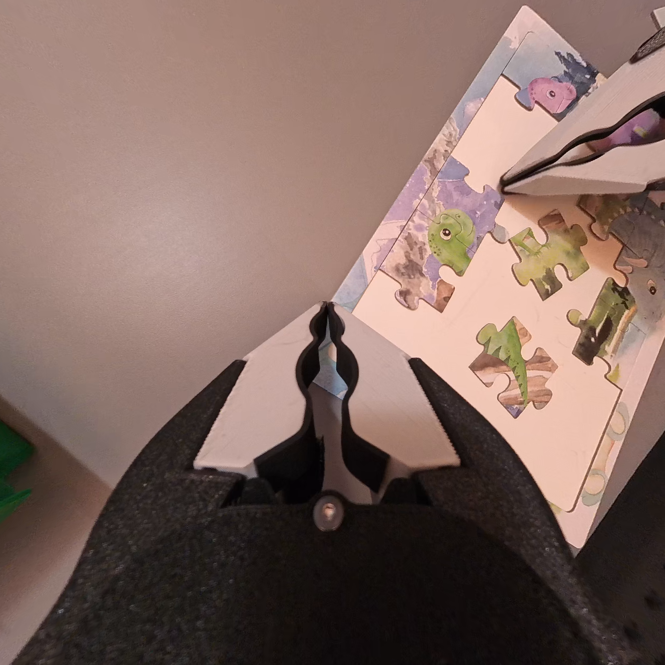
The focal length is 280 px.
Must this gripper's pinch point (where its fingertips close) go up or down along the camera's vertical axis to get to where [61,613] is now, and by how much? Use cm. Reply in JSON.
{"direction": "down", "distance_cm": 5.8}

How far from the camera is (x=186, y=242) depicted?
0.146 meters

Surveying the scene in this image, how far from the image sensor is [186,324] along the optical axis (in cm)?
14.3

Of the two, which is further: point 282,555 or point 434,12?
point 434,12

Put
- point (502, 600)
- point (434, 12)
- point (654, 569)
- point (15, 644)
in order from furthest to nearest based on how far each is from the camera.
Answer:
point (434, 12) → point (654, 569) → point (15, 644) → point (502, 600)

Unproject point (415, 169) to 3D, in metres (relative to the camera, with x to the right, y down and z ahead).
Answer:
(0.052, -0.102, 0.174)

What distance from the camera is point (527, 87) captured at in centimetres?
19.4

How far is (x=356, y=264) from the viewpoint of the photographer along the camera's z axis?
163 millimetres

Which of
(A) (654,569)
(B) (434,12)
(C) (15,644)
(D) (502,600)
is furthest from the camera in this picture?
(B) (434,12)

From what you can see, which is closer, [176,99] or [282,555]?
[282,555]

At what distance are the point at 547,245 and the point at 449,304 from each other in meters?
0.086

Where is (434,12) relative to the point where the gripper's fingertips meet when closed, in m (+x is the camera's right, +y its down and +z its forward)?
(0.068, -0.197, 0.032)

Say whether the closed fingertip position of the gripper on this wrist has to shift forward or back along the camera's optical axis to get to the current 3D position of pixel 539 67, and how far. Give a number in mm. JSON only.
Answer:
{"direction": "forward", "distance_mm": 44}

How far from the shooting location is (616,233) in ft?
0.658

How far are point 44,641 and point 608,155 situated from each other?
25.4cm

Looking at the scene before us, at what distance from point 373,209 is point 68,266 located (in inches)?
6.35

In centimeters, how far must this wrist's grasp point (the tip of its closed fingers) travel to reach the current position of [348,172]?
8.2

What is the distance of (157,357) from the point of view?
0.140 meters

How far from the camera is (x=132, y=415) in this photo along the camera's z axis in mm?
136

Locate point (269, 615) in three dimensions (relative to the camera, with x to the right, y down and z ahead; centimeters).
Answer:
(-0.9, 4.1, 4.0)

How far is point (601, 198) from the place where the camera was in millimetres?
199

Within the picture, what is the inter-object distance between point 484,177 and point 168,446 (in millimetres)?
223

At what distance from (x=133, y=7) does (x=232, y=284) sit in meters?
0.156

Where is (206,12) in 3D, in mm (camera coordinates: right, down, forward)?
(-70, -178, 155)

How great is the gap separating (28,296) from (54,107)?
3.74 inches

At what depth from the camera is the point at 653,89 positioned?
0.131m

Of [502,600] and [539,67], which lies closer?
[502,600]
